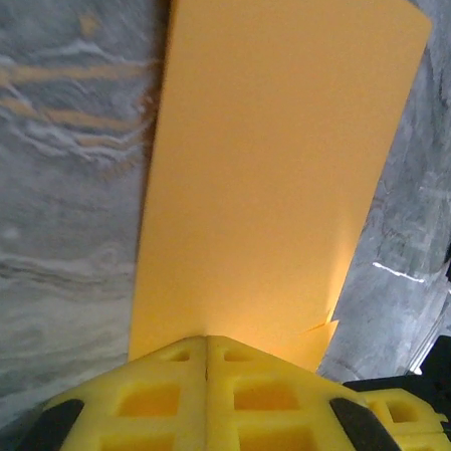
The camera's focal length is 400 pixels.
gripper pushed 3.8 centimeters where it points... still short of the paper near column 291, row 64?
nope

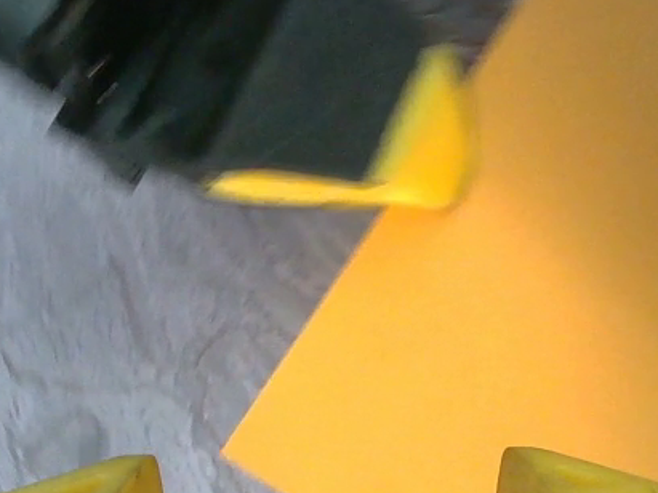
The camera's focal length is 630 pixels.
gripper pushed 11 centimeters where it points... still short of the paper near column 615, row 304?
nope

